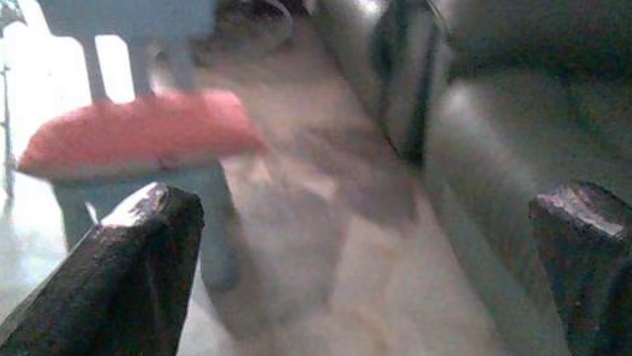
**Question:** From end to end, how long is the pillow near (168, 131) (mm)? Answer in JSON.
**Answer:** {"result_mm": 402}

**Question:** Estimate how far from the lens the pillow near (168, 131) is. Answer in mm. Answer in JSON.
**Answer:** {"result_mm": 925}

